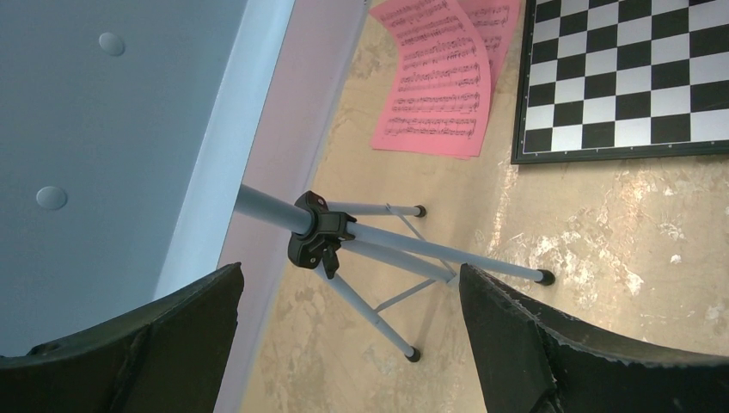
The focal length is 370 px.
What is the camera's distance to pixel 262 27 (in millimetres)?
183

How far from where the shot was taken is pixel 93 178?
0.480 feet

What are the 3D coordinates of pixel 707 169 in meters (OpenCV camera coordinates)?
(0.375, -0.045, 0.407)

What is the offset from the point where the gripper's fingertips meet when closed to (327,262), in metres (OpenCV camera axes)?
(-0.026, 0.017, 0.138)

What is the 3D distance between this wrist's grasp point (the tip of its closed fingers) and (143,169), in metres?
0.101

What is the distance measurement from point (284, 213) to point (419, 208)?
1.102ft

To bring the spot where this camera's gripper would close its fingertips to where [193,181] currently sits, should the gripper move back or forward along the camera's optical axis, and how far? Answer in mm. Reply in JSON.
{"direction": "forward", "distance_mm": 28}

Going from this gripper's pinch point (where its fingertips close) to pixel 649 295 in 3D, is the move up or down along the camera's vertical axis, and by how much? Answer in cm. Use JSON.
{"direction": "down", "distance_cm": 7.1}

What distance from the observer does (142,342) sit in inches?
3.15

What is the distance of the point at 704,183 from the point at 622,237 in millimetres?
98

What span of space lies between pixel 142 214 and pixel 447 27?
66.6cm

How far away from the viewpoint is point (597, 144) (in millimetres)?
460

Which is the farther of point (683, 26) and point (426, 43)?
point (426, 43)

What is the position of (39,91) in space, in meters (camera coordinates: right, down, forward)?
(-0.118, -0.042, 0.131)

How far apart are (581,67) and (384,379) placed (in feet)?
1.720

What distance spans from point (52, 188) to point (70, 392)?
10.8 centimetres

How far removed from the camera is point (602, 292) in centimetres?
42.9

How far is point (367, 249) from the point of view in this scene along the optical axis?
0.329 metres

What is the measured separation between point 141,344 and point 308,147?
2.426 feet

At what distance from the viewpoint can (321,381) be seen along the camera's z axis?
612 mm

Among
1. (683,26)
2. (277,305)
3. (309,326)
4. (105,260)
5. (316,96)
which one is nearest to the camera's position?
(105,260)

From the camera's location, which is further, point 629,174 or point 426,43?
point 426,43

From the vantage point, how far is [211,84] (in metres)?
0.182

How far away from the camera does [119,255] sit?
0.513 ft

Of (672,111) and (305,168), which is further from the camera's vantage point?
(305,168)

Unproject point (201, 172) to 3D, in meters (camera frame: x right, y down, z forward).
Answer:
(-0.080, -0.018, 0.175)

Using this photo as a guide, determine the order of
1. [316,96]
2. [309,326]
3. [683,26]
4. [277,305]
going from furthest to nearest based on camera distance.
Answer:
[316,96] → [277,305] → [309,326] → [683,26]
